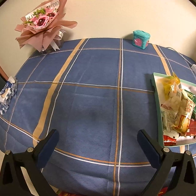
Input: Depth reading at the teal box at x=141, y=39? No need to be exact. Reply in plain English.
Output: About 346 millimeters from the camera.
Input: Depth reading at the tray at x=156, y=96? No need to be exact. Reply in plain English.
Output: About 225 millimeters from the camera.
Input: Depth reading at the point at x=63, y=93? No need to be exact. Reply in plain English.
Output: About 281 millimeters from the camera.
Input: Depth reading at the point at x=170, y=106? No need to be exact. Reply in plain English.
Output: About 196 millimeters from the camera.
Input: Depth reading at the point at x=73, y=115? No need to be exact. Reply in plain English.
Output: About 239 millimeters from the camera.
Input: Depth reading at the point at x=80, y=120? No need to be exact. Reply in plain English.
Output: About 231 millimeters from the camera.
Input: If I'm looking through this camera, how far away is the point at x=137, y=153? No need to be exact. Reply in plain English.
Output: Estimated at 173 millimeters.
